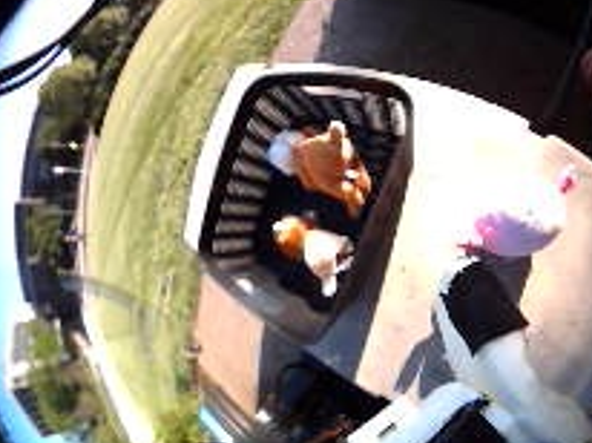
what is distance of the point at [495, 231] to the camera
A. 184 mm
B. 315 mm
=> A.
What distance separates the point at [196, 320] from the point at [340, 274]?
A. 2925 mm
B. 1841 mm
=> B.
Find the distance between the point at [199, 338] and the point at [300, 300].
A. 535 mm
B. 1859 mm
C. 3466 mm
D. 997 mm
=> B.
